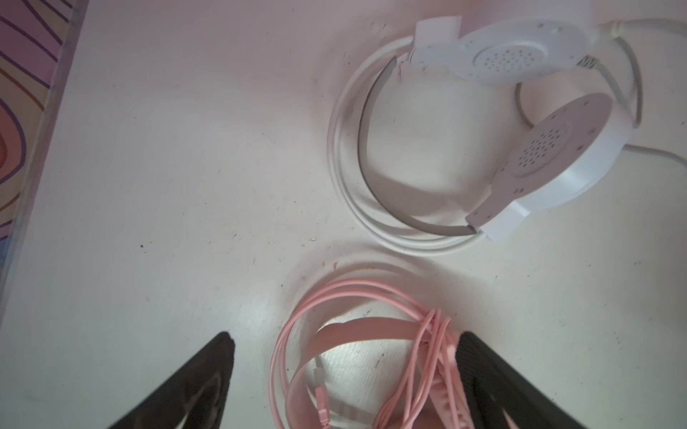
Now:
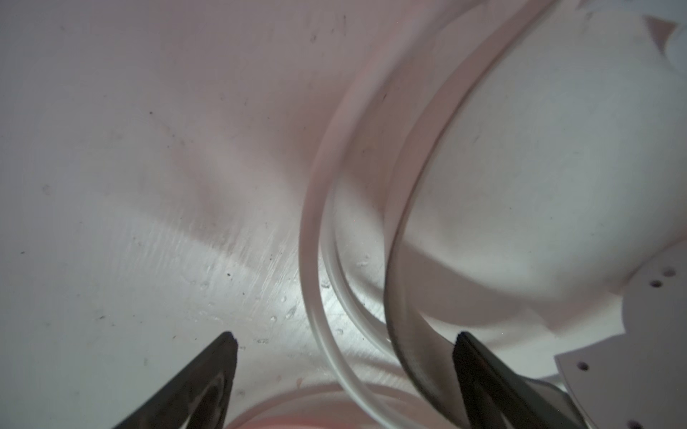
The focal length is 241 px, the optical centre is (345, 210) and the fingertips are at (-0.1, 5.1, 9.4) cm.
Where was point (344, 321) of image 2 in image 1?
[354, 221]
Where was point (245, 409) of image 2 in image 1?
[307, 290]
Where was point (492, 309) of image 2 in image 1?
[429, 203]
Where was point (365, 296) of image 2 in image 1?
[363, 206]
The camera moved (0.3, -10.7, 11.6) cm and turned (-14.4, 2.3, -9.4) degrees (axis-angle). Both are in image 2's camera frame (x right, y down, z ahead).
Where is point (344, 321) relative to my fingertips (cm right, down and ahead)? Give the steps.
Match in image 1: (354, 221)
Lens distortion: small
With the camera's turn undone = (354, 221) rotated by (14.4, -2.3, 9.4) degrees = (347, 161)
Parallax in y = 161 − 321 = -160 px
Pixels from centre = 161 − 210 = -49 px
Depth = (focal length × move down − pixels from centre × move ahead) ÷ parallax = (241 × (-10.7) − (-49) × 11.6) ÷ (-160) = (-2578.7 − (-568.4)) ÷ (-160) = -2010.3 ÷ (-160) = 12.6 cm
Right of the camera ≈ -0.1 cm
Down from the camera ≈ 5.4 cm
Offset = (right, down, depth) − fingertips = (-0.1, 5.4, 12.6) − (-0.1, 5.1, 9.4) = (0.0, 0.3, 3.2) cm
Between the fingers? no
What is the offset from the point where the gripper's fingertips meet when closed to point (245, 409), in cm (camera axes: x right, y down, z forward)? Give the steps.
Match in image 1: (307, 290)
Lens distortion: small
With the camera's turn undone = (307, 290) rotated by (14.4, -2.3, 9.4) degrees = (292, 220)
Parallax in y = 220 − 409 = -189 px
Pixels from centre = 220 − 210 = 10 px
Depth = (focal length × move down − pixels from centre × move ahead) ÷ parallax = (241 × (-10.7) − 10 × 11.6) ÷ (-189) = (-2578.7 − 116) ÷ (-189) = -2694.7 ÷ (-189) = 14.3 cm
Right of the camera ≈ -5.9 cm
Down from the camera ≈ 11.1 cm
Offset = (right, down, depth) − fingertips = (-5.9, 11.1, 14.3) − (-0.1, 5.1, 9.4) = (-5.8, 6.0, 4.9) cm
Between the fingers? no
